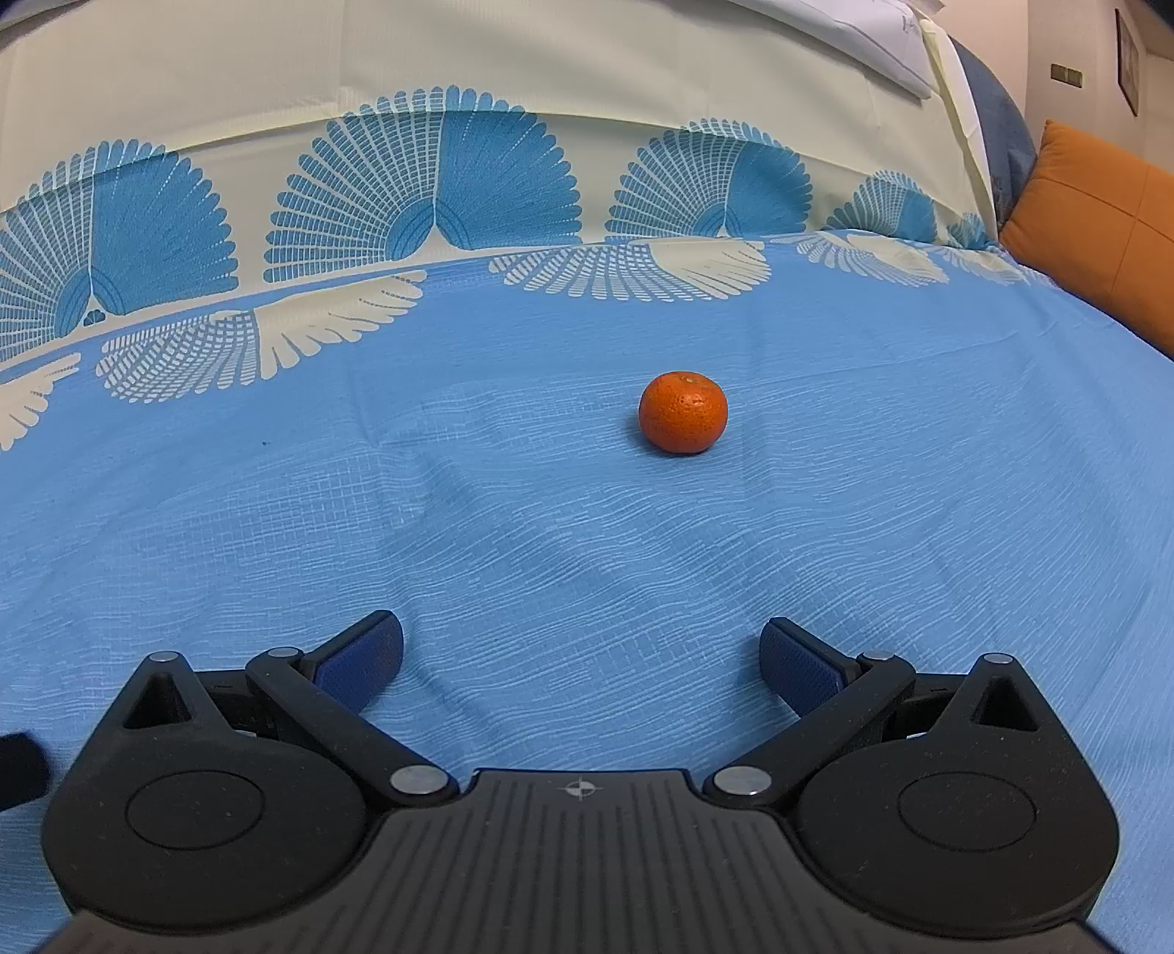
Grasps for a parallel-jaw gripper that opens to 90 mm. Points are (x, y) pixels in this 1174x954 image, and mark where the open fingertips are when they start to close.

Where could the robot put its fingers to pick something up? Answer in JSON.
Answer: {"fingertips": [[627, 382], [752, 475]]}

